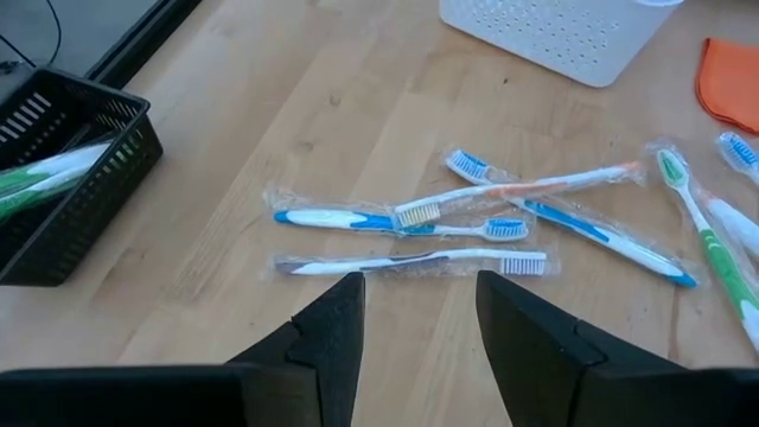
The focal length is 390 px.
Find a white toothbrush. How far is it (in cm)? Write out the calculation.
Location: (517, 262)
Opposite edges: (275, 260), (548, 262)
Size in the image = sqrt((548 - 275)**2 + (262 - 260)**2) = 273 px
Physical size ~ 19.0 cm
Distance = focal length * physical size / size in the image = 390 * 19.0 / 273 = 27.1 cm
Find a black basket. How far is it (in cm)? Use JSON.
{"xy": [59, 113], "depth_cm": 31.6}
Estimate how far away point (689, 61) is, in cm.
33.4
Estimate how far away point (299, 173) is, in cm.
30.8
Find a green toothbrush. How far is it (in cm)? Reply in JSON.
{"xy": [676, 176], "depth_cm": 27.5}
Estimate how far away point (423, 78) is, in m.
0.343
